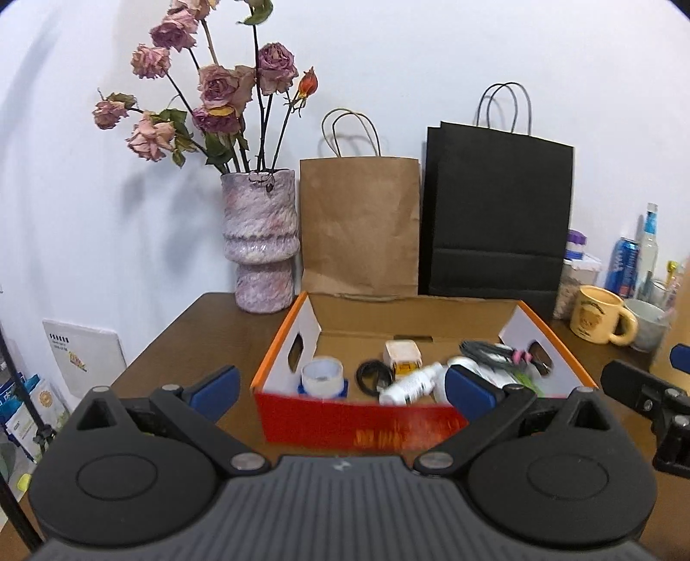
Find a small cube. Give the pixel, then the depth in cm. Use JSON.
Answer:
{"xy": [402, 355], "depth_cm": 37.8}

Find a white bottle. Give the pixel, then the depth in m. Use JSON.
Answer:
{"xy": [412, 382], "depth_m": 0.336}

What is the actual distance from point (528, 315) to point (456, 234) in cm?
17.0

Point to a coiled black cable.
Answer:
[373,375]

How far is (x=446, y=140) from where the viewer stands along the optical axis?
0.439 meters

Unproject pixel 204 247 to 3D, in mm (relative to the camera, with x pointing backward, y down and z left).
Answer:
(-641, -88, 297)

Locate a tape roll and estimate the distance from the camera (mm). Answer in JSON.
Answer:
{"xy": [323, 375], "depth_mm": 327}

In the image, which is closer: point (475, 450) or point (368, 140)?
point (475, 450)

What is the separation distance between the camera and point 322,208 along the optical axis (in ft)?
1.797

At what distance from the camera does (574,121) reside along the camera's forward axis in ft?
1.585

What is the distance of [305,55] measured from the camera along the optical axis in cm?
48.8

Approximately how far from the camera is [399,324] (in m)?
0.473

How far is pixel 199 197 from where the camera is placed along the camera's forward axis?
1.979 feet

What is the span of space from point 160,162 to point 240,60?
27.6cm

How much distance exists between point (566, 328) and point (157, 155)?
74.3 centimetres

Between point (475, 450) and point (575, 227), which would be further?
point (575, 227)

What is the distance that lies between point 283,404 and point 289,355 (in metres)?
0.096

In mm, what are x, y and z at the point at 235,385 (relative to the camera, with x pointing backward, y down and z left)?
(-129, 42, 46)

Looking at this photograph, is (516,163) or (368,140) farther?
(368,140)

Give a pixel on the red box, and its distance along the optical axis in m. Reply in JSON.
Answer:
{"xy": [358, 426], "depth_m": 0.258}

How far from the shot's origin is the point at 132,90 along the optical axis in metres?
0.513

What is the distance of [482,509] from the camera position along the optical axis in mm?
43
